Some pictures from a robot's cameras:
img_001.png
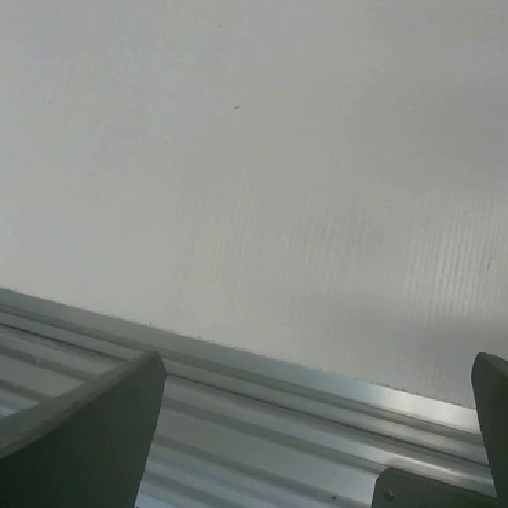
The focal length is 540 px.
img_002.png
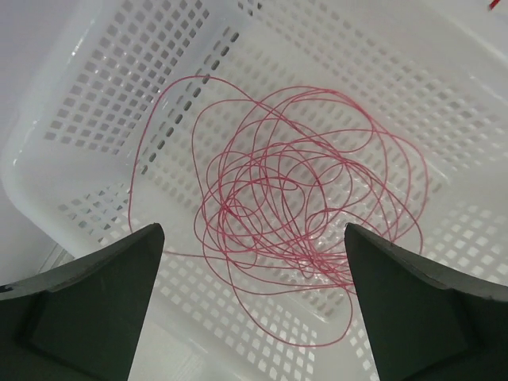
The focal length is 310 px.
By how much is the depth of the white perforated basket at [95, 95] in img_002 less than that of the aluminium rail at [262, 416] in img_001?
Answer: 126 mm
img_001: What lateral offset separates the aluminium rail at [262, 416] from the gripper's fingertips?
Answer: 38 mm left
